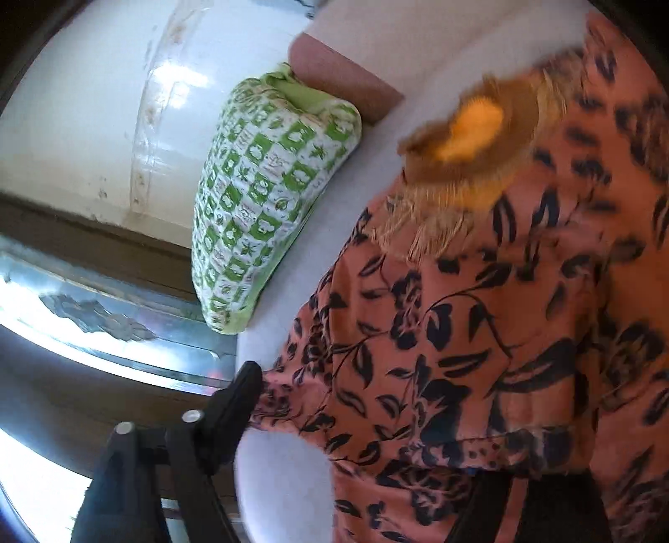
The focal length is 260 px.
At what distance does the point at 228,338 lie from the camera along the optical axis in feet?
3.206

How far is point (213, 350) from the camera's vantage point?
3.012 feet

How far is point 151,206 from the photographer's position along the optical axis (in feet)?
2.830

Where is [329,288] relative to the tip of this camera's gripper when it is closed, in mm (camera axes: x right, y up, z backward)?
(-11, 41, -135)

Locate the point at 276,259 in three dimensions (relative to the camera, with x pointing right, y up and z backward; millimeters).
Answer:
(-115, 63, -462)

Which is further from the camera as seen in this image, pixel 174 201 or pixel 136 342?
pixel 174 201

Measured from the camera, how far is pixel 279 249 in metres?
0.446

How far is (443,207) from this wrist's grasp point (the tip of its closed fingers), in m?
0.148

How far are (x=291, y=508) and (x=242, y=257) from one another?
1.341ft

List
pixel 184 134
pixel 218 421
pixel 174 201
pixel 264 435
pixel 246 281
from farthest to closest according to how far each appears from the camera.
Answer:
pixel 174 201
pixel 184 134
pixel 246 281
pixel 264 435
pixel 218 421

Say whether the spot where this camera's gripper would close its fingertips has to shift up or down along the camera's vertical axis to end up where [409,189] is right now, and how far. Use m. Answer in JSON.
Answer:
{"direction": "up", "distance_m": 0.135}

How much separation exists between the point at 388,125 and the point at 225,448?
416 mm

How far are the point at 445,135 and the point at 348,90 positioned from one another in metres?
0.270

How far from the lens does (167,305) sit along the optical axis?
2.843 ft

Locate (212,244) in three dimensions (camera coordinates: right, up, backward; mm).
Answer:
(-239, 91, -436)

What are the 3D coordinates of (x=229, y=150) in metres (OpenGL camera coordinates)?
(-0.190, 0.248, -0.364)

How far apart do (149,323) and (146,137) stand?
70.5cm

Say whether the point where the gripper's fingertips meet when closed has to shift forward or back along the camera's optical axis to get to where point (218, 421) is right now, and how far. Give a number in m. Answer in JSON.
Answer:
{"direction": "back", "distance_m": 0.059}

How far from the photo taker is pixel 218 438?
0.215ft

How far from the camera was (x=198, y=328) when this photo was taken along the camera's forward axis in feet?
3.011

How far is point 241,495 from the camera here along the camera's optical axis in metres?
0.399

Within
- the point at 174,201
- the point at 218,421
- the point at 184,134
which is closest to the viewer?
the point at 218,421

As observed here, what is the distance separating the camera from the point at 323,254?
1.168ft

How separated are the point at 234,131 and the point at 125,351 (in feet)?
2.790

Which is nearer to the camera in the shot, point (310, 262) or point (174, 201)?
point (310, 262)

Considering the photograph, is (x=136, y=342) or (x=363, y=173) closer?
(x=363, y=173)

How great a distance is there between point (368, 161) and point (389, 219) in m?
0.161
